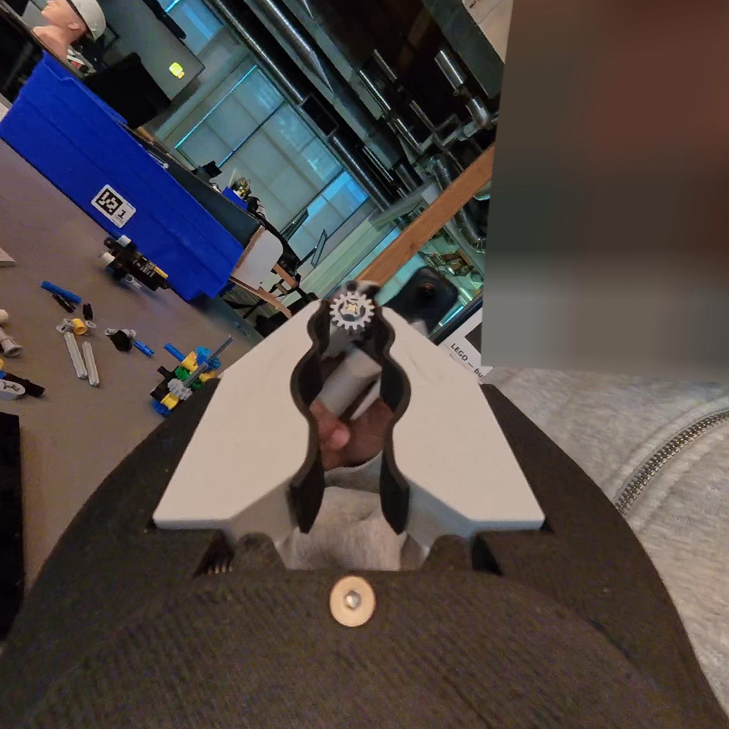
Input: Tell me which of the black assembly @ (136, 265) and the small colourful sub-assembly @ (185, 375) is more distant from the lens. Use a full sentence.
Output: For the black assembly @ (136, 265) versus the small colourful sub-assembly @ (185, 375), the deeper object is the black assembly.
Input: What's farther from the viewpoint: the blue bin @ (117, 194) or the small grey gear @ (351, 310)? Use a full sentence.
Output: When the blue bin @ (117, 194) and the small grey gear @ (351, 310) are compared by camera distance, the farther is the blue bin.
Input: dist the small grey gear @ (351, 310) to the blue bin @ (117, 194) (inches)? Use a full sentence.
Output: From the small grey gear @ (351, 310) to the blue bin @ (117, 194) it is 17.5 inches.
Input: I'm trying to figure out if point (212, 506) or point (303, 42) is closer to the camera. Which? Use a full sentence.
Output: Comparing how far point (212, 506) and point (303, 42) are from the camera, the nearer is point (212, 506).
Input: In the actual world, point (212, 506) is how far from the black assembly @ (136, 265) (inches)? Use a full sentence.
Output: The straight-line distance between point (212, 506) and the black assembly @ (136, 265) is 15.5 inches.
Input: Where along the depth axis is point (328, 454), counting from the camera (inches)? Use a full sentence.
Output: The z-distance from the camera to point (328, 454) is 11.7 inches.
